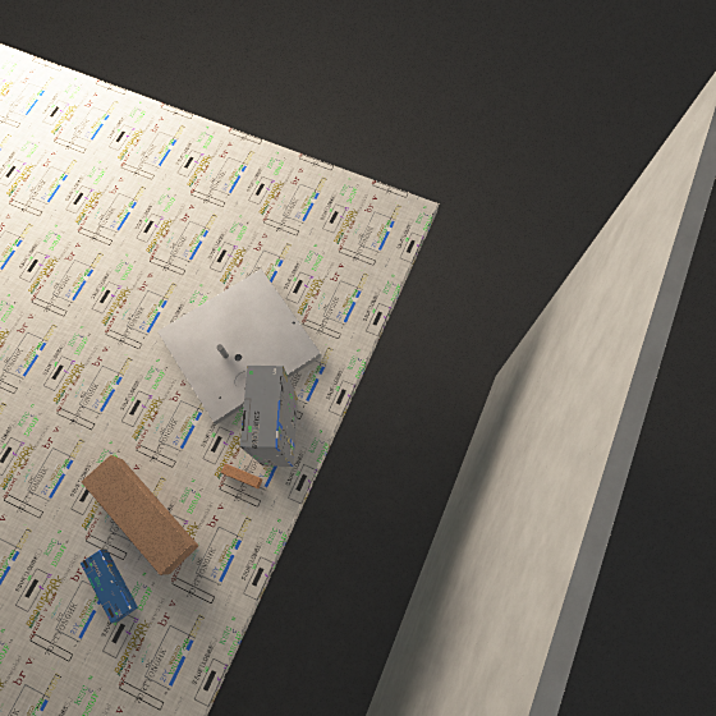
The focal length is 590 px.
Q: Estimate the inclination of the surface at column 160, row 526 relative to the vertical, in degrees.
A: ~89°
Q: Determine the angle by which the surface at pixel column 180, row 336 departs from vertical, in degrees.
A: ~90°
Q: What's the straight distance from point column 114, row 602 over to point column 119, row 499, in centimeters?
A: ~15 centimetres
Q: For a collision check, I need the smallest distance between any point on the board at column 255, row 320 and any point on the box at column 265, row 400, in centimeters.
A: ~1 centimetre
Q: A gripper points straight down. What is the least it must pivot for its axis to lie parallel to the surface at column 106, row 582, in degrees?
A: ~89°
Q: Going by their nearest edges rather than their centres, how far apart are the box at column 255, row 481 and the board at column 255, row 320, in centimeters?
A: ~7 centimetres
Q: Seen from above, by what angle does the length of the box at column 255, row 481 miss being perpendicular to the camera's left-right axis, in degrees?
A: ~65°
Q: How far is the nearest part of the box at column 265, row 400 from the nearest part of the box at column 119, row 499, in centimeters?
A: ~16 centimetres
